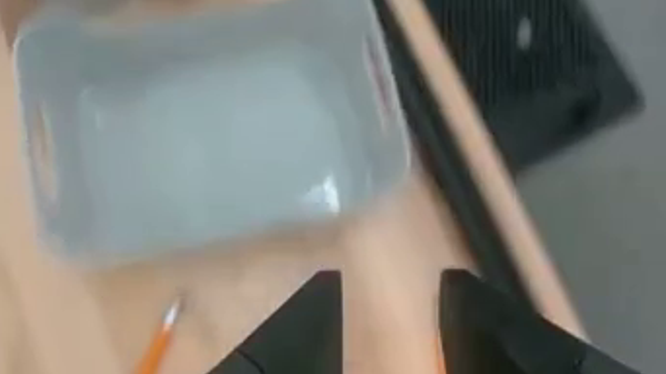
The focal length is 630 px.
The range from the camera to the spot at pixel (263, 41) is 16.9 inches.
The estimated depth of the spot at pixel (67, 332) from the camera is 15.0 inches.
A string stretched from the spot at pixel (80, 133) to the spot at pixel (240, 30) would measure 4.9 inches.
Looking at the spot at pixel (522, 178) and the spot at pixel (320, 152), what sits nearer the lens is the spot at pixel (320, 152).
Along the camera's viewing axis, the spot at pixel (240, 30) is 16.7 inches out.
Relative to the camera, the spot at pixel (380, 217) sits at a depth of 16.3 inches.
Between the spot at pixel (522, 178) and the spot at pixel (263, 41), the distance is 39.5 inches.
